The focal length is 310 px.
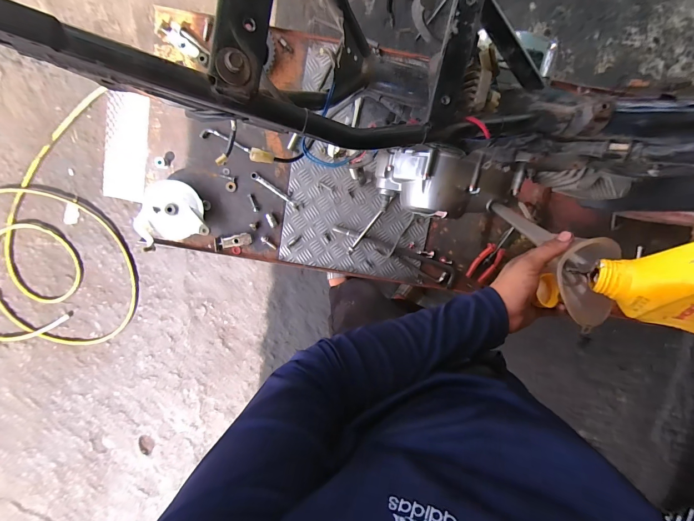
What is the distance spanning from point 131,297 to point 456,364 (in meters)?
1.397

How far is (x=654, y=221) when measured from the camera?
2.674ft

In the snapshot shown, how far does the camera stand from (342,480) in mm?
213

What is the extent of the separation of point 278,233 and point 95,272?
3.252 ft

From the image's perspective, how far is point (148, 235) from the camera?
813 mm

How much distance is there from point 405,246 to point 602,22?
3.894ft

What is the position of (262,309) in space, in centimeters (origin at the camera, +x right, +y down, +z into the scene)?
(-36.2, 21.2, 134.6)

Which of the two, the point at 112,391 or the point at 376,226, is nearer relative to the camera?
the point at 376,226

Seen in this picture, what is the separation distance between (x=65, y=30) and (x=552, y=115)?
0.474 meters

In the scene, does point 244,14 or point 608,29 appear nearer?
point 244,14

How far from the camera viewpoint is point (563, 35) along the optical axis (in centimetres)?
117.6

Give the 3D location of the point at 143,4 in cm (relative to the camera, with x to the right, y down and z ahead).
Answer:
(-75.8, -95.3, 116.5)

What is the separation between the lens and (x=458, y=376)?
13.97 inches

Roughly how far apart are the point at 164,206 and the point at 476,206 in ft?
2.378

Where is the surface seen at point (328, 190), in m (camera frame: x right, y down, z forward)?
(-0.050, -0.193, 0.857)

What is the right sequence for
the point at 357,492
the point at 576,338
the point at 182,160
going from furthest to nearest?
the point at 576,338 > the point at 182,160 > the point at 357,492

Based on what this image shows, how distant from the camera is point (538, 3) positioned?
1.172 meters

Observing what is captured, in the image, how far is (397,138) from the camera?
0.332 meters

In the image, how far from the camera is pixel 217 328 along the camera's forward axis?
135.2cm

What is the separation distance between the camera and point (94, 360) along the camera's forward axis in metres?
1.340

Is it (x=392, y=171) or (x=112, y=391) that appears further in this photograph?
(x=112, y=391)

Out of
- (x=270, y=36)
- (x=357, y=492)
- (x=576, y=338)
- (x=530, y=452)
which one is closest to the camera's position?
(x=357, y=492)

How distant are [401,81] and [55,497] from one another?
7.105 ft
